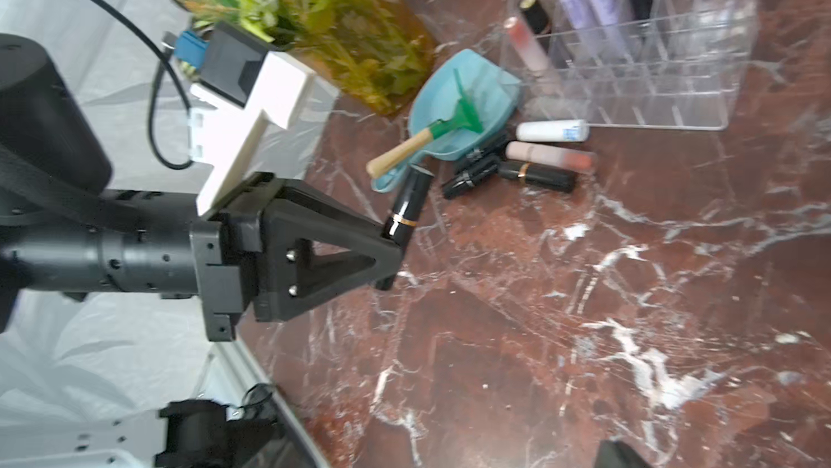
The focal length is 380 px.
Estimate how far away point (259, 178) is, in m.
0.25
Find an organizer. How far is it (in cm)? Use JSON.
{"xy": [660, 70], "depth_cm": 33.3}
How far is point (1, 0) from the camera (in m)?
0.48
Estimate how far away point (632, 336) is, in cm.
29.1
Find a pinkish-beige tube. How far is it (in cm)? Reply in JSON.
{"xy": [566, 159], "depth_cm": 35.3}
